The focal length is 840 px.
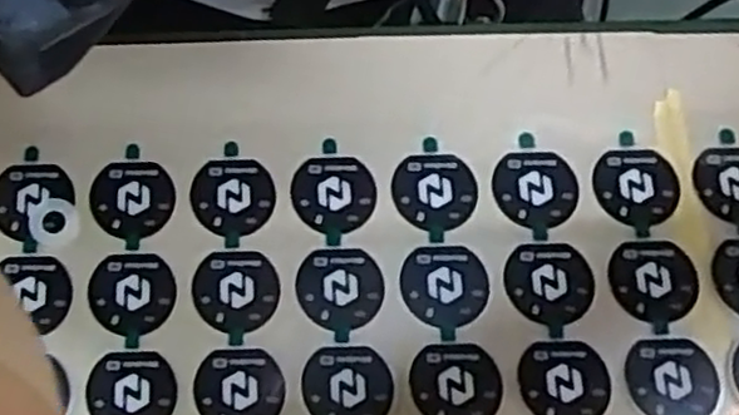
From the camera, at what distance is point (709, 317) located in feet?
0.839

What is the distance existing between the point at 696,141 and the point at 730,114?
13 mm

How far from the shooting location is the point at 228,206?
23.9 centimetres

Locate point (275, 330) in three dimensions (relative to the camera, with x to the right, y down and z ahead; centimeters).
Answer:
(-2.7, 3.4, 23.1)

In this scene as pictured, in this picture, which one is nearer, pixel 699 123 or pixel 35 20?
pixel 35 20

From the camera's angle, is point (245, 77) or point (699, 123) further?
point (699, 123)

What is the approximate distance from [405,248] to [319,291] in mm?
28

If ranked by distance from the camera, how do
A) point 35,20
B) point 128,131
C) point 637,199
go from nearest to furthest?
1. point 35,20
2. point 128,131
3. point 637,199

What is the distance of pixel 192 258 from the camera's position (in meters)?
0.233

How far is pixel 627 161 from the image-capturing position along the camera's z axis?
26.5 centimetres

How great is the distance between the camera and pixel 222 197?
0.784ft

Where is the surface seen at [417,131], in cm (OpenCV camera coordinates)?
(1.3, -2.3, 25.5)

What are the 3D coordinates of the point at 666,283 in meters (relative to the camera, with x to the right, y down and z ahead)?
(0.080, 0.021, 0.255)

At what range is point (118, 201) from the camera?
0.233 meters

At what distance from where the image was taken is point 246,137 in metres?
0.243

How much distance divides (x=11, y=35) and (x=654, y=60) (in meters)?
0.204

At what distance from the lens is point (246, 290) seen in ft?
0.766

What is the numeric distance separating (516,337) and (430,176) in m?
0.051

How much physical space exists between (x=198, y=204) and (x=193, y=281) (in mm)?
22

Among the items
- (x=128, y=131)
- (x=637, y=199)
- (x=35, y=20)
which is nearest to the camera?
(x=35, y=20)

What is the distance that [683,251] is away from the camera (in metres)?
0.259

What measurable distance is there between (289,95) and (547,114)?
77 mm

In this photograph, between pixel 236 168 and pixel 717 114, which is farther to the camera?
pixel 717 114
